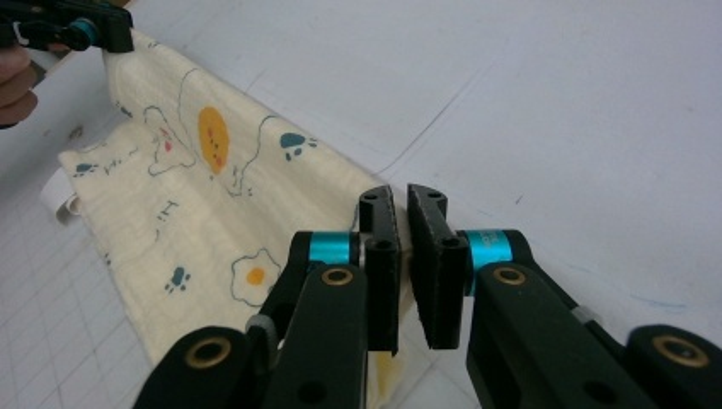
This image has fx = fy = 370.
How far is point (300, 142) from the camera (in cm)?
17.5
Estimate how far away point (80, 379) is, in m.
0.188
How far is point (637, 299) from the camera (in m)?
0.121
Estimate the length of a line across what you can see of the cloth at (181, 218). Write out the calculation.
Real span ≈ 13.2 cm
Edge pixels: (126, 309), (254, 101)
Span in the image = √((254 - 126)² + (309 - 101)²) = 244 px
